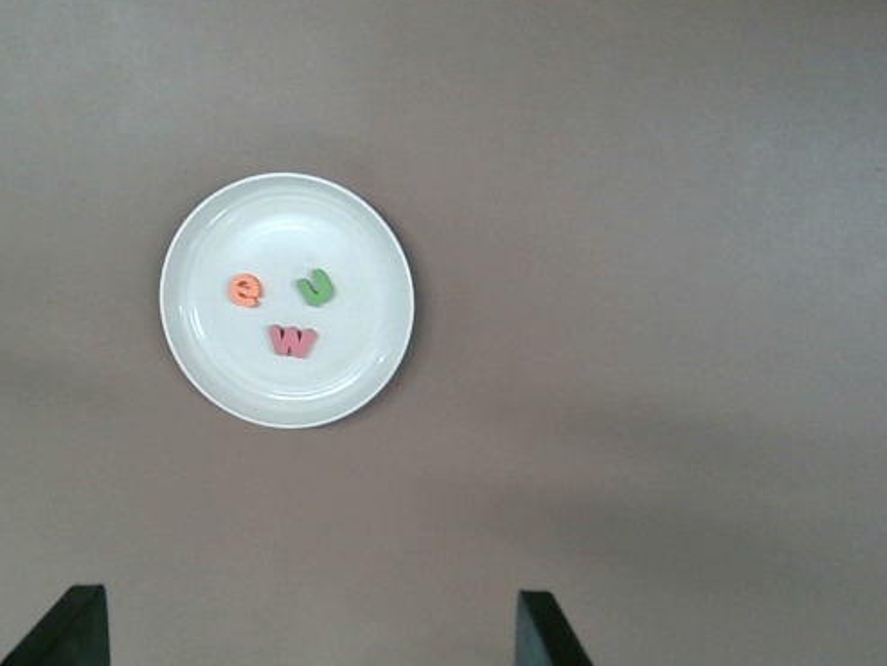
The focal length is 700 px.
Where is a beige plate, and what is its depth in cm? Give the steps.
Pixel: (324, 391)
Edge pixels: (159, 300), (414, 300)
Size in the image = 414 - 159 = 255 px
True size ≈ 19.9 cm
Depth = focal length × true size / size in the image = 700 × 19.9 / 255 = 54.6 cm
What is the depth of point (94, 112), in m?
0.543
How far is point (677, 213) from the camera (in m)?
0.523
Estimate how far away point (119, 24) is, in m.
0.528
